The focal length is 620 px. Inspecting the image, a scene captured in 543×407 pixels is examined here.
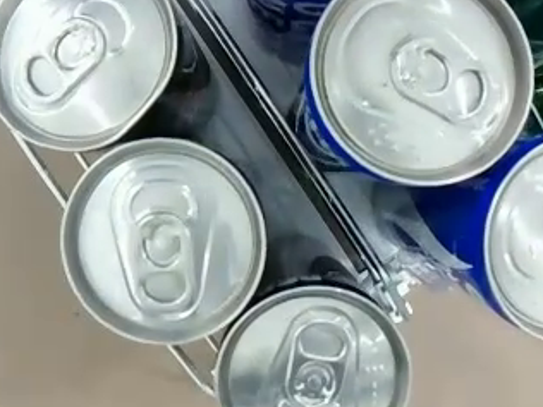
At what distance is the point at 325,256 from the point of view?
27.5 centimetres

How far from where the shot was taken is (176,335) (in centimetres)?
15.5

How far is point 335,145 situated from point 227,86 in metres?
0.14

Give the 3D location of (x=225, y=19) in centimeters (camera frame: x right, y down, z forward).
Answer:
(-2.1, -8.2, 26.7)

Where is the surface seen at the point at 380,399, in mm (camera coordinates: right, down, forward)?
(29, 52, 157)

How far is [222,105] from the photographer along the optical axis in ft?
0.89

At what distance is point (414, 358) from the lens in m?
0.28

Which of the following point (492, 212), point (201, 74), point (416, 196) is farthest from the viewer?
point (201, 74)

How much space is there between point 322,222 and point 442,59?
0.480 feet

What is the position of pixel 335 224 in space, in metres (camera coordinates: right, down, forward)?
(0.028, 0.009, 0.273)

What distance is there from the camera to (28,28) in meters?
0.15

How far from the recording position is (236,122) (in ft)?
0.89

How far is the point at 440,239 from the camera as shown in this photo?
16.6 cm

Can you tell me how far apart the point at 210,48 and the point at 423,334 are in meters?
0.17

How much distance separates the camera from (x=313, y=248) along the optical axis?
275 millimetres

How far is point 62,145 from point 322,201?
0.476ft

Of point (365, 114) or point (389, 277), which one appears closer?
point (365, 114)

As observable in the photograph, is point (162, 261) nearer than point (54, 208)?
Yes

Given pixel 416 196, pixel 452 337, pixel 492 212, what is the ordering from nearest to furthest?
pixel 492 212, pixel 416 196, pixel 452 337

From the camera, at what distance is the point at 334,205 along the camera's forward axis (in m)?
0.27

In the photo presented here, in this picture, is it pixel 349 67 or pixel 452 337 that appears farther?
pixel 452 337

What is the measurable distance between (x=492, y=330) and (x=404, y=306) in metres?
0.05
